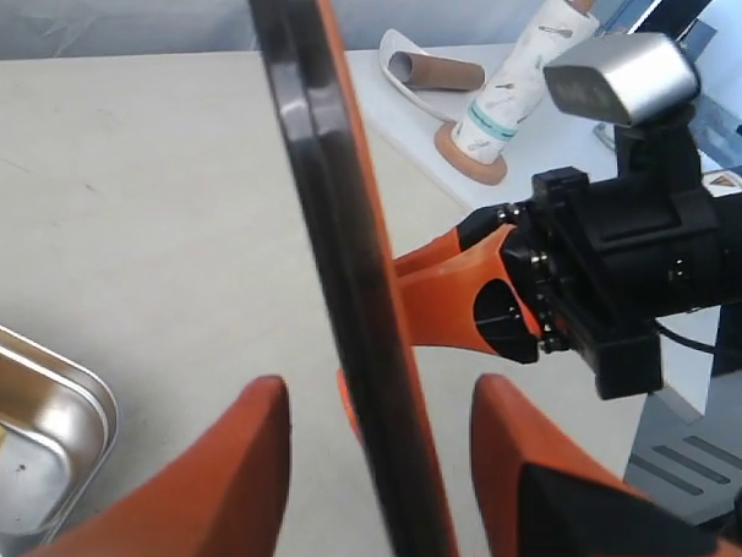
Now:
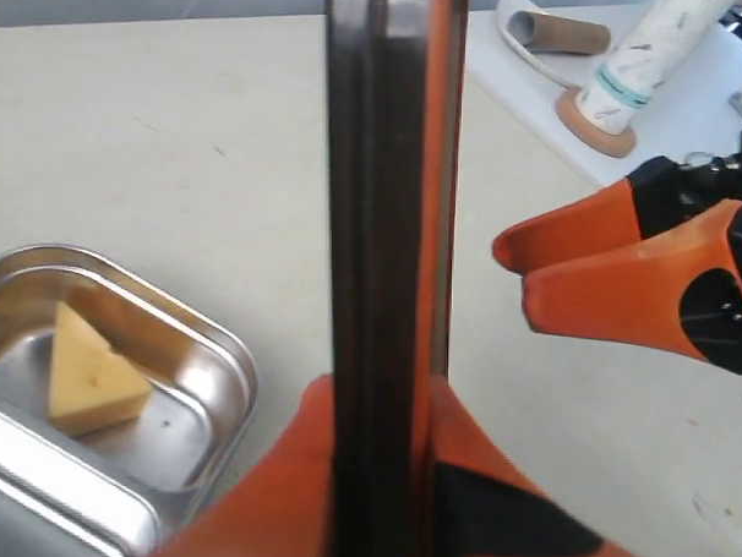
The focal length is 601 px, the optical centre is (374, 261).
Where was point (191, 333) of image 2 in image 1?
[49, 374]
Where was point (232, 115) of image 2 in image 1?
[103, 152]
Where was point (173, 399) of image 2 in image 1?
[30, 442]
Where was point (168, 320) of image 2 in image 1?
[21, 361]
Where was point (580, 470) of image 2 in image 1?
[449, 479]
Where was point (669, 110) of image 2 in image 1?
[538, 142]
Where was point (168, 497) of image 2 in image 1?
[17, 540]
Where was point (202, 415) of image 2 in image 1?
[61, 455]
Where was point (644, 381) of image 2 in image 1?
hidden
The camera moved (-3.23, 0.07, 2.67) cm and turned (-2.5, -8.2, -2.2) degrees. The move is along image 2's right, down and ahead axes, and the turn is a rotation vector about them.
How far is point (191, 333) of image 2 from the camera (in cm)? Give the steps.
Same point in image 1: (49, 374)
Lens distortion: small
Corrected for the turn = (49, 374) rotated by (2.5, 8.2, 2.2) degrees = (151, 331)
Disparity in x = 151 − 191 = -40 px
Pixels from centre = 151 − 374 = -223 px
Depth = (focal length × move right − pixels from centre × move ahead) ÷ disparity = (601 × (-3.23) − (-223) × 2.67) ÷ (-40) = (-1941.23 − (-595.41)) ÷ (-40) = -1345.82 ÷ (-40) = 33.6 cm
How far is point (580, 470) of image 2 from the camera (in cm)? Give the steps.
Same point in image 1: (449, 479)
Lens distortion: small
Corrected for the turn = (449, 479) rotated by (2.5, 8.2, 2.2) degrees = (529, 460)
Disparity in x = 529 − 580 = -51 px
Pixels from centre = 529 − 374 = 155 px
Depth = (focal length × move right − pixels from centre × move ahead) ÷ disparity = (601 × (-3.23) − 155 × 2.67) ÷ (-51) = (-1941.23 − 413.85) ÷ (-51) = -2355.08 ÷ (-51) = 46.2 cm
